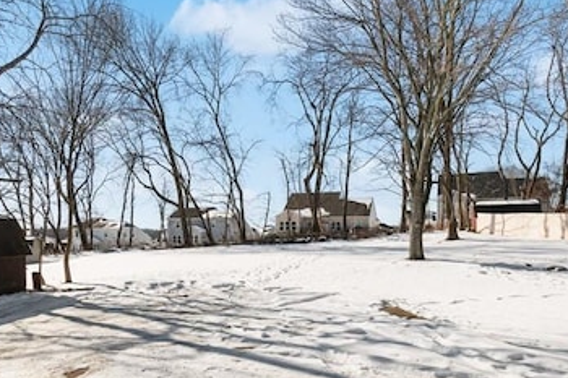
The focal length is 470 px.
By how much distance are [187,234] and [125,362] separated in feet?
81.9

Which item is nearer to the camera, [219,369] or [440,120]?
[219,369]

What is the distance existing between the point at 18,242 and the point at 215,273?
5549mm

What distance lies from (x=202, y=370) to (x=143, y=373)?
61 cm

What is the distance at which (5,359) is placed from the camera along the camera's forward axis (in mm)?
5489

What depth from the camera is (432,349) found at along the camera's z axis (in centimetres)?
553

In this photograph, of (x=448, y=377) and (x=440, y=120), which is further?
(x=440, y=120)

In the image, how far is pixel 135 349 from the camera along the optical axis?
577cm

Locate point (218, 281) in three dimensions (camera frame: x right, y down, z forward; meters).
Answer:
(-1.79, 2.53, 12.41)

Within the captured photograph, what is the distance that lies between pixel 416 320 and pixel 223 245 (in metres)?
21.3

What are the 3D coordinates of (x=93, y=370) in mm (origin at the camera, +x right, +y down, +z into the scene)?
(-2095, 2000, 4875)

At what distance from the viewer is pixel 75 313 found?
8.60m

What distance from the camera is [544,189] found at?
171ft

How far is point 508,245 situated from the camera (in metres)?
21.6

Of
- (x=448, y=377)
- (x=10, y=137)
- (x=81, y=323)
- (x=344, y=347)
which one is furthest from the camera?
(x=10, y=137)

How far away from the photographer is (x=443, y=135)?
91.2ft

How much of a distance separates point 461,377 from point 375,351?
111 cm

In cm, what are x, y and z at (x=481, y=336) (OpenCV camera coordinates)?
(258, 197, 615)

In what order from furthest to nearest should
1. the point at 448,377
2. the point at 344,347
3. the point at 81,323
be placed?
the point at 81,323 → the point at 344,347 → the point at 448,377

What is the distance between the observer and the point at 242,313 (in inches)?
317

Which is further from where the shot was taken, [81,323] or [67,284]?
[67,284]

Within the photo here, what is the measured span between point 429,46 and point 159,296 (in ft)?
35.9

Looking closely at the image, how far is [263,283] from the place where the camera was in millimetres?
11910
